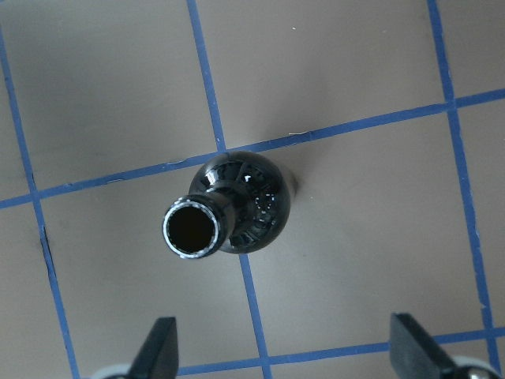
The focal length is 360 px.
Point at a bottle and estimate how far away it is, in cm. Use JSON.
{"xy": [233, 211], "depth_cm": 19.0}
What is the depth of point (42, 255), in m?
0.45
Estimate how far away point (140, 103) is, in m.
0.41
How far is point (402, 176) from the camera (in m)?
0.38
